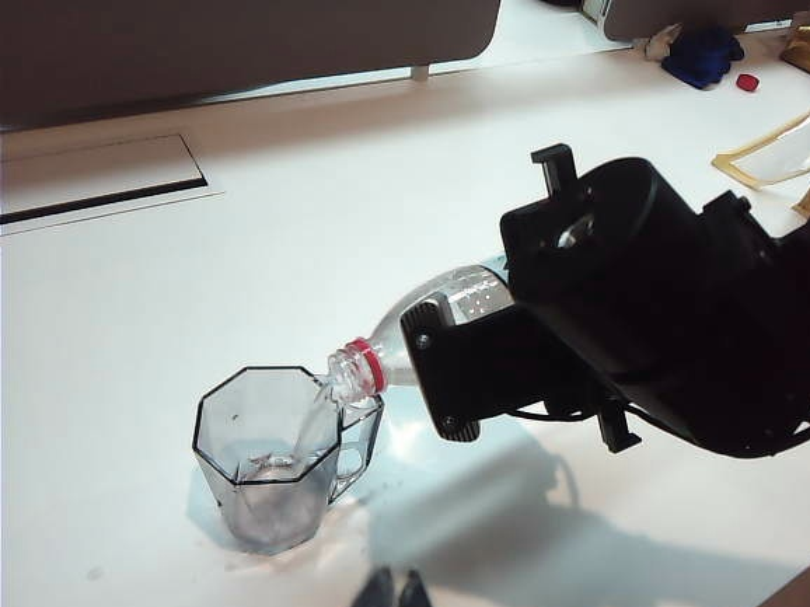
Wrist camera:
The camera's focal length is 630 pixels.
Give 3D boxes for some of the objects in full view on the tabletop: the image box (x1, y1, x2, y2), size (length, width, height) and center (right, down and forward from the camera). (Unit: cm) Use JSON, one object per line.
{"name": "clear glass mug", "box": [192, 367, 383, 554], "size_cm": [10.2, 7.6, 10.3], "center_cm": [-6.8, 10.1, 39.9]}

